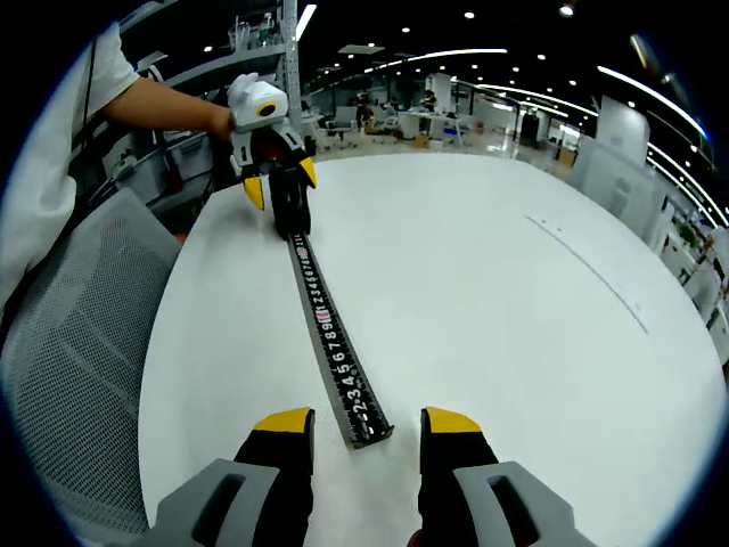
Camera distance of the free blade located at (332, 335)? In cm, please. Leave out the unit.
17.9

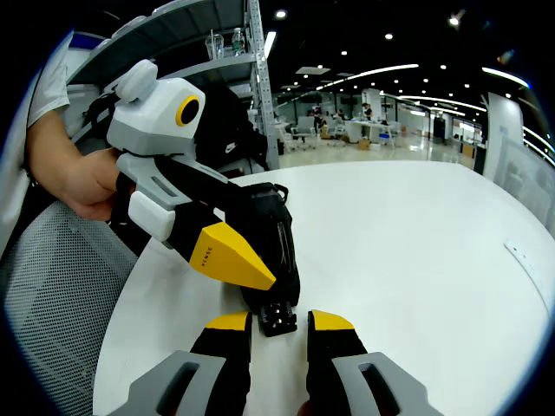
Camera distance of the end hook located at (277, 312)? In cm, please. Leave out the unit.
13.0

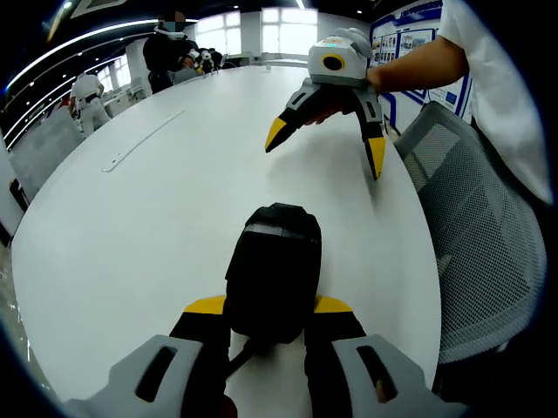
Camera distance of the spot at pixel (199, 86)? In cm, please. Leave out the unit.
75.3

